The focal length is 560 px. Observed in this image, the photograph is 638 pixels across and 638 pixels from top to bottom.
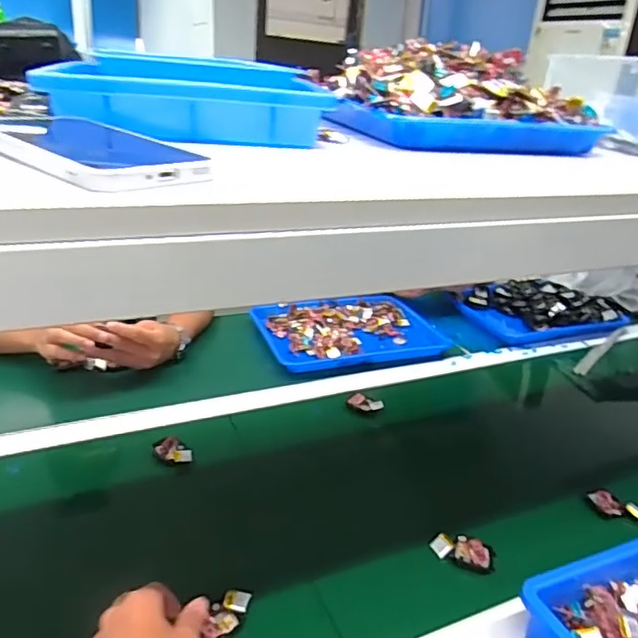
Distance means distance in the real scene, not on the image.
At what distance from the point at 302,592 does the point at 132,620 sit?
0.618 feet

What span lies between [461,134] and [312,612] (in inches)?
18.33

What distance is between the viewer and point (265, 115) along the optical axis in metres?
0.427

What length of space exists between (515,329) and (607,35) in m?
1.401

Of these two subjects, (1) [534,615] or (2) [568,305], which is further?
(2) [568,305]

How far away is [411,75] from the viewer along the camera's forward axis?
20.55 inches

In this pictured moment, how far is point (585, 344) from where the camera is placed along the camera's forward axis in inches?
43.39

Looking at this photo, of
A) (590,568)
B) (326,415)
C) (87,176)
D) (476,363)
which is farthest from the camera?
(476,363)

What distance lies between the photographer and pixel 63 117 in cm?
40.2

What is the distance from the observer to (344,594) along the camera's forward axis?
1.838ft

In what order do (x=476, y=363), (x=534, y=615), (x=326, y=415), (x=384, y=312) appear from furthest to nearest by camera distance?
(x=384, y=312) > (x=476, y=363) > (x=326, y=415) > (x=534, y=615)

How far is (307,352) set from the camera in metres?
0.979

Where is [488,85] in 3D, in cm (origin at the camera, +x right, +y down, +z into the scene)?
(15.2, -21.0, 50.4)

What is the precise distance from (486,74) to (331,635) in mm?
537

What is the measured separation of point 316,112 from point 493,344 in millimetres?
761

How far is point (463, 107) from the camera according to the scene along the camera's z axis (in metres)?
0.503

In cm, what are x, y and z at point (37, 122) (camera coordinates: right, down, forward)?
(-20.9, -14.6, 41.5)

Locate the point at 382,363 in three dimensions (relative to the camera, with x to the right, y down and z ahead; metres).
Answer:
(0.110, 0.077, 0.961)

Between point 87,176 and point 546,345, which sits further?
point 546,345

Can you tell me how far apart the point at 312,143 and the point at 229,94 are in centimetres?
7.5

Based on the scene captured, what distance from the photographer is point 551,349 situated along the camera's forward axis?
1082 mm

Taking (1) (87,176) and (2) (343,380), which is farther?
(2) (343,380)

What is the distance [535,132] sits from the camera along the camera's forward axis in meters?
0.497
